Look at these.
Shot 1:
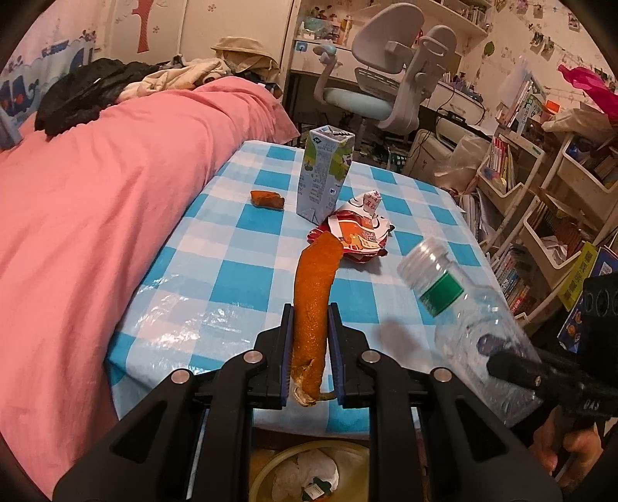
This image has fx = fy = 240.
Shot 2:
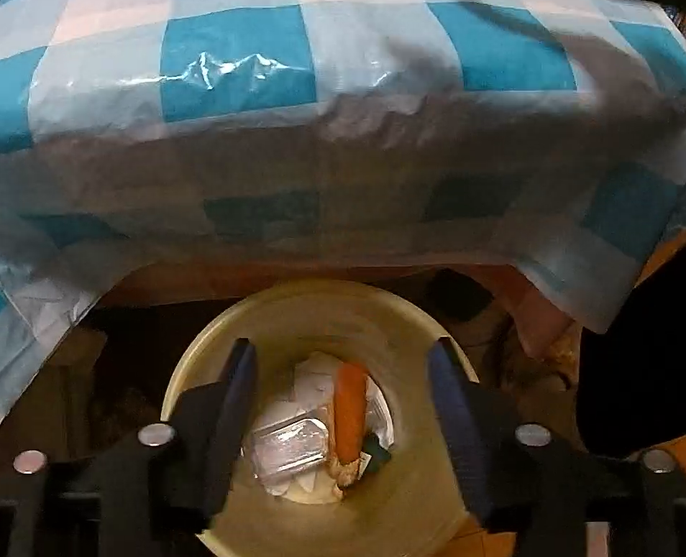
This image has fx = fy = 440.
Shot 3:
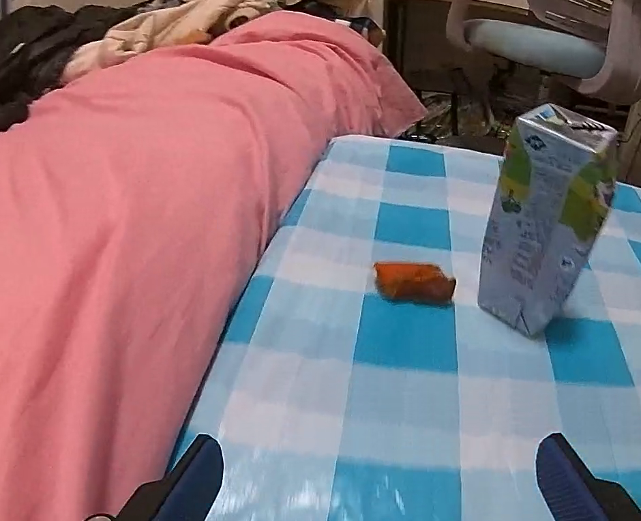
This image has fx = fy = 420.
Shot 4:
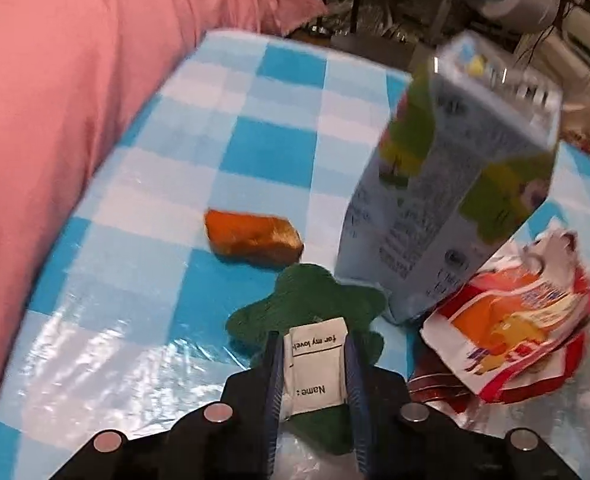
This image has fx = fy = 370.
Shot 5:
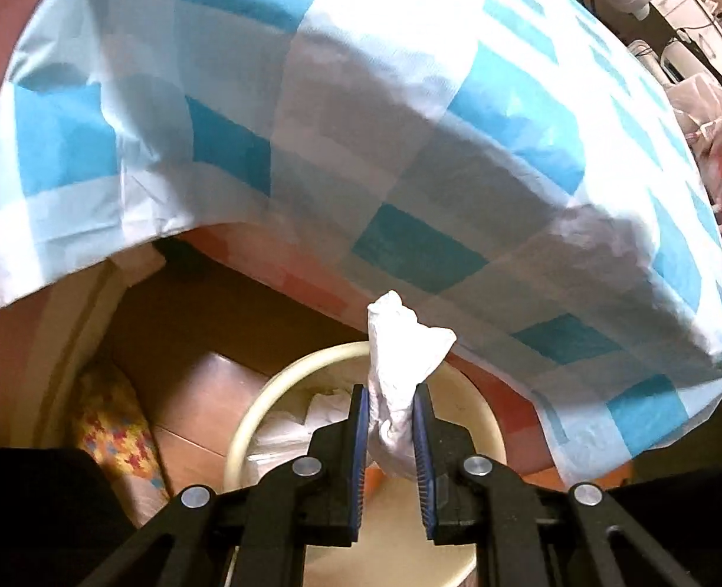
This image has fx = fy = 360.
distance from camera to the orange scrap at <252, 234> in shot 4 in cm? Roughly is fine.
About 16 cm from the camera.
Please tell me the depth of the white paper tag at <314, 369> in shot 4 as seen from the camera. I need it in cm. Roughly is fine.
Estimated at 12 cm.
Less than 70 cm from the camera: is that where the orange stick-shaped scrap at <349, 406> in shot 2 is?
Yes
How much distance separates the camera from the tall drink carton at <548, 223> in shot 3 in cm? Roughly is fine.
It's 19 cm away.
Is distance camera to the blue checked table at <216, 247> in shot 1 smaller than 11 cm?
No
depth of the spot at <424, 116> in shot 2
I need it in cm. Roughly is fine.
Maybe 16 cm.
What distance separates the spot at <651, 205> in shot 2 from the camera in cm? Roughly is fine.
Roughly 21 cm.
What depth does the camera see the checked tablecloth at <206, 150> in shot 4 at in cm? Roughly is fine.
Close to 21 cm.
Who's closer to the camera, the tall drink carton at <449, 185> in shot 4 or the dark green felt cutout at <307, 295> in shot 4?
The tall drink carton is closer.
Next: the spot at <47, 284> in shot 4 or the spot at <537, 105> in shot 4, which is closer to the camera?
The spot at <537, 105> in shot 4 is in front.
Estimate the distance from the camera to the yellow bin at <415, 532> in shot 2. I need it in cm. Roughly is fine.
It's 27 cm away.
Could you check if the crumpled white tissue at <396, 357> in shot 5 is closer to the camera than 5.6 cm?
No
